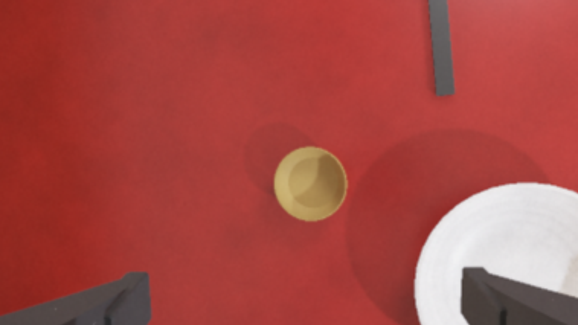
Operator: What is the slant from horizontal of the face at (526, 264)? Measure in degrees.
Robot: ~0°
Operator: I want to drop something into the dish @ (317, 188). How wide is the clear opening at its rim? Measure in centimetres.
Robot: ~6.4 cm
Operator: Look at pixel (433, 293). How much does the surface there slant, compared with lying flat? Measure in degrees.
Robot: ~45°
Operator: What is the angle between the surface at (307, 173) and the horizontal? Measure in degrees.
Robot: ~0°
